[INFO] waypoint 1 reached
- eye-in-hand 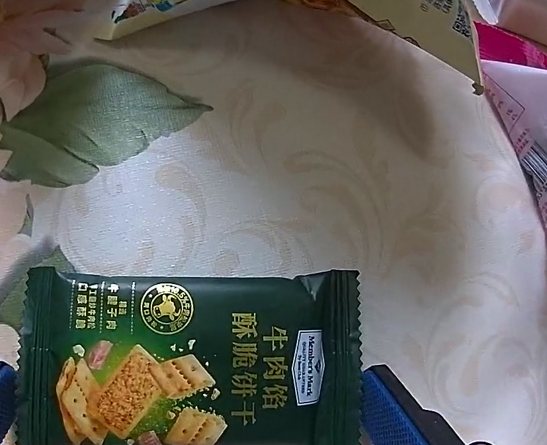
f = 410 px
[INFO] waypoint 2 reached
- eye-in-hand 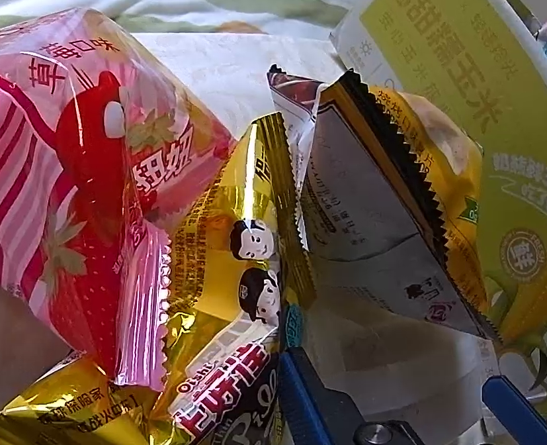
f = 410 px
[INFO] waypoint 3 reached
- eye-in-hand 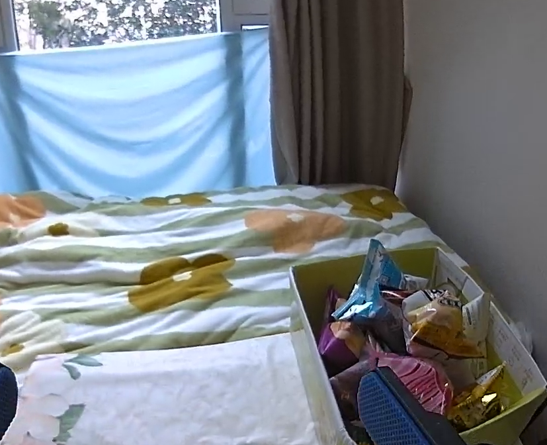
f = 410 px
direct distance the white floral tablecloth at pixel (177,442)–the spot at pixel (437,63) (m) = 1.419
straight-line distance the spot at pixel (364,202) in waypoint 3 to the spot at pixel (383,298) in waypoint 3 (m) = 1.029
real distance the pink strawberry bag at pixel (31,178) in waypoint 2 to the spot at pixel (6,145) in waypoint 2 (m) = 0.009
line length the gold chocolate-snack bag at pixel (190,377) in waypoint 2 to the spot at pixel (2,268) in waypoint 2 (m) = 0.046
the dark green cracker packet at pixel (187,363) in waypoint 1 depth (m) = 0.097
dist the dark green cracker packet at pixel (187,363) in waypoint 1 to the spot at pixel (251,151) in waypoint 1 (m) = 0.067
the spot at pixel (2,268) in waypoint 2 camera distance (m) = 0.072
